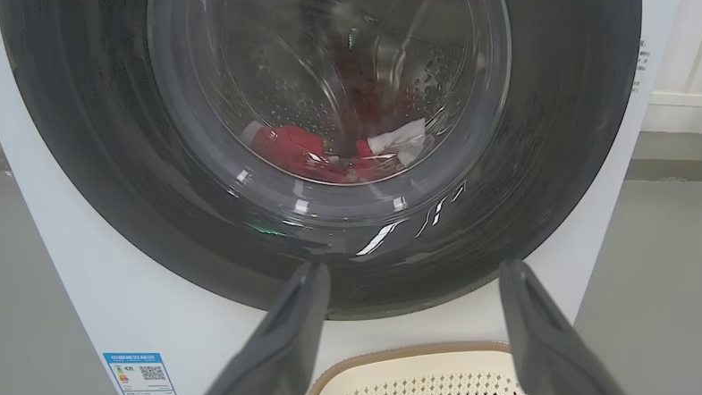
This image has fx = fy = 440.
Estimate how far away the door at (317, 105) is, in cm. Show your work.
True span ≈ 45.9 cm
Edge pixels: (26, 105), (626, 105)
Span in the image = 626 − 26 = 600 px
Depth = focal length × true span ÷ span in the image = 440 × 45.9 ÷ 600 = 33.7 cm
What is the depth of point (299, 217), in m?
0.444
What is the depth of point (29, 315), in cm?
73.4
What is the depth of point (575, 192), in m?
0.388
